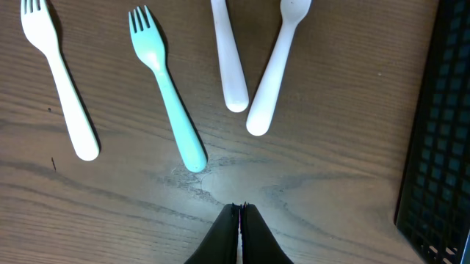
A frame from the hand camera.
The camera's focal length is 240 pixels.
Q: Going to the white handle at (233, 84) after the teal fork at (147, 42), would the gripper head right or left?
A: right
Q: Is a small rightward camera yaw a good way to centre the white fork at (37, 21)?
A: no
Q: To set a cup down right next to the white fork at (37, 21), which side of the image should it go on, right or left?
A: left
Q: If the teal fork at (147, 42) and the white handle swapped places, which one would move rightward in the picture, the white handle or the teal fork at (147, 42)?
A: the teal fork
